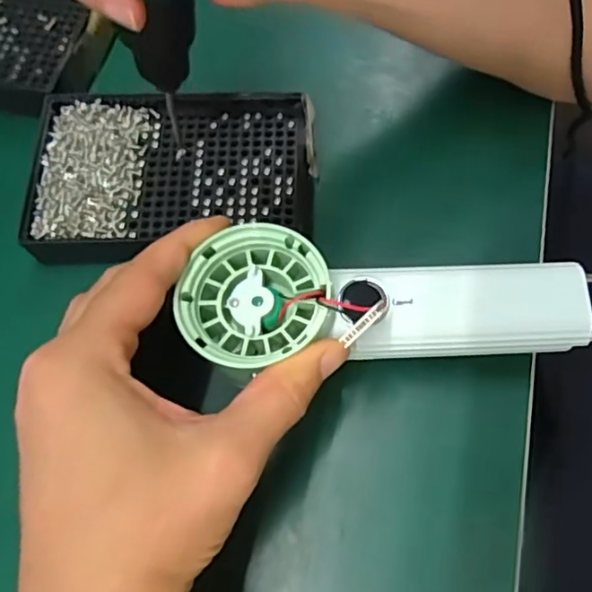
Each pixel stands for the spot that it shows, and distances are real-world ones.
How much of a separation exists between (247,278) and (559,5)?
0.190 metres

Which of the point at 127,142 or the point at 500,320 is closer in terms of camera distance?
the point at 500,320

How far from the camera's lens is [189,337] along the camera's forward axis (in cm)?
24.0

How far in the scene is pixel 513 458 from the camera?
0.855 feet

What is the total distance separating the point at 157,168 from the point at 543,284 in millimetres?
206

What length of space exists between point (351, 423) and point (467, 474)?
6.0 centimetres

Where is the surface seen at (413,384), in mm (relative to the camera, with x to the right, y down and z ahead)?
(58, 43, 274)

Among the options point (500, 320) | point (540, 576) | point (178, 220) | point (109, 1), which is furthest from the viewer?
point (540, 576)

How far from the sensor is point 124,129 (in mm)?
332

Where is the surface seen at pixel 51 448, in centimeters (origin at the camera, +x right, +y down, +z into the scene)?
(-7.2, 4.7, 19.4)

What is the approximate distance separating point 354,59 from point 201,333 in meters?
0.210

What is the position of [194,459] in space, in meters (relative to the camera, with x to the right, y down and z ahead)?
(-0.031, 0.053, 0.196)

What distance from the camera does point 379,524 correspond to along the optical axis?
0.258 meters

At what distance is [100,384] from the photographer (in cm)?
20.3

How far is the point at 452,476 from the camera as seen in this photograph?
0.860 ft

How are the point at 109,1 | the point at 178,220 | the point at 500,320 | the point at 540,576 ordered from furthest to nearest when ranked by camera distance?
the point at 540,576 → the point at 178,220 → the point at 500,320 → the point at 109,1

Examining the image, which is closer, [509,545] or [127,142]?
[509,545]

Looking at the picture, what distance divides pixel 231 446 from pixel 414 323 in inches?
3.67

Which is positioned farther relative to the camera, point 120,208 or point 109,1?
point 120,208

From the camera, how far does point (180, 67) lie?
25.4 centimetres

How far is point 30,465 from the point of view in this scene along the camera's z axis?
7.68 inches

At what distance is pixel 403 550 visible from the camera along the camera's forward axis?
254 mm

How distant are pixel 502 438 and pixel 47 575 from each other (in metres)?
0.188
